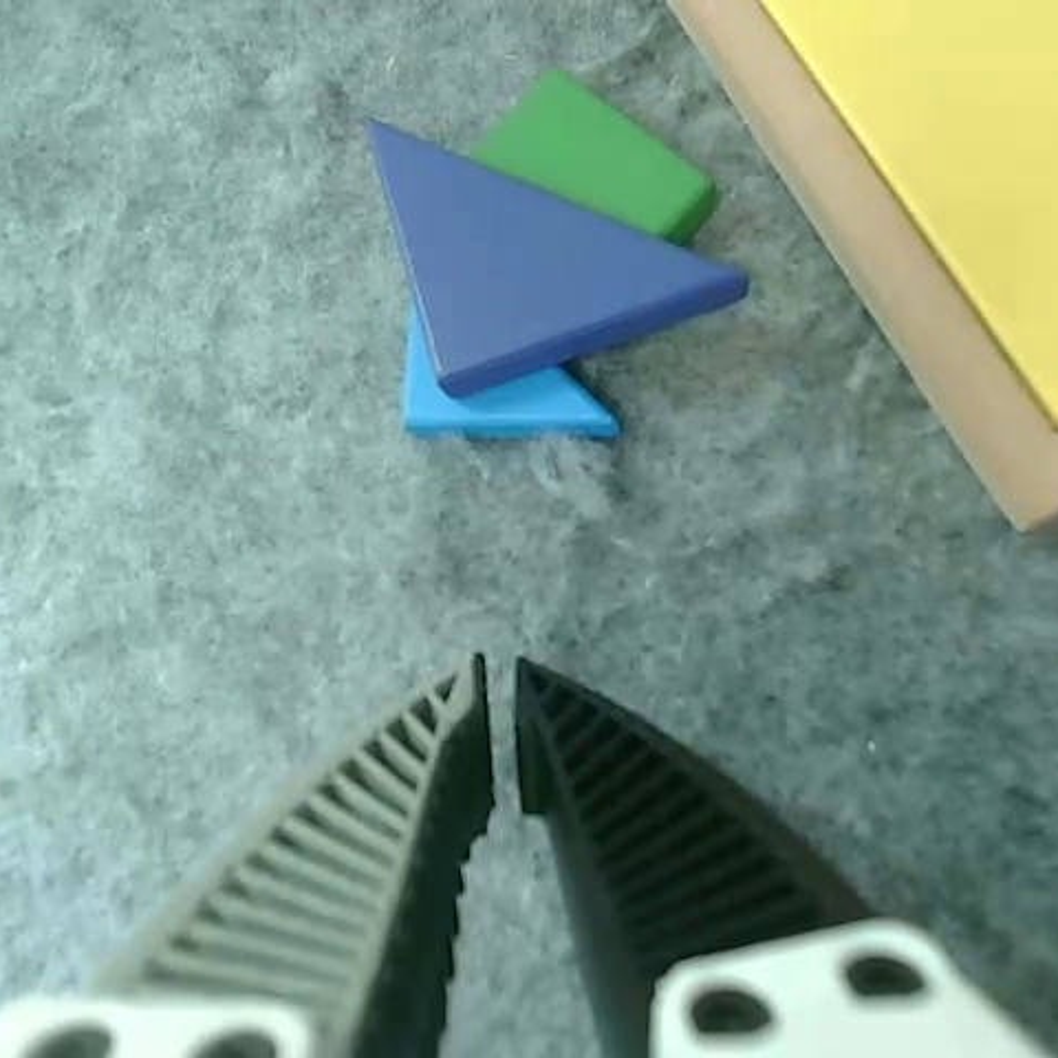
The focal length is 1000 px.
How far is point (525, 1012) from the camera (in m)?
0.142
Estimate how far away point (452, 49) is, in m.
0.175
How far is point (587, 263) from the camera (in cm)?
14.1
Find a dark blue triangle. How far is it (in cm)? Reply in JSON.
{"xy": [538, 274], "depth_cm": 14.2}
